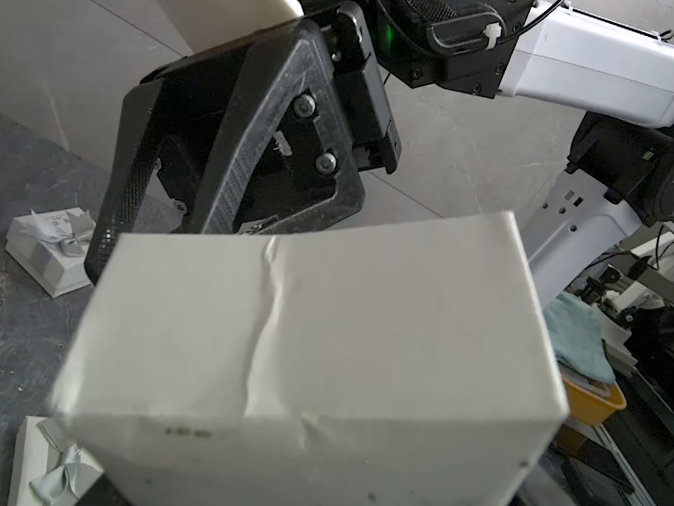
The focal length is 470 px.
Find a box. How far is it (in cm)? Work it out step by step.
Position in the image: (49, 238)
Edge pixels: (47, 212), (58, 295)
Apparent span = sqrt((58 - 47)^2 + (295 - 212)^2) = 84 px
Real span ≈ 7.9 cm
Depth = focal length * real span / apparent span = 470 * 7.9 / 84 = 44.2 cm
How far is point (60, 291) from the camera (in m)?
0.445
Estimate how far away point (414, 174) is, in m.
0.748
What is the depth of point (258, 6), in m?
0.167
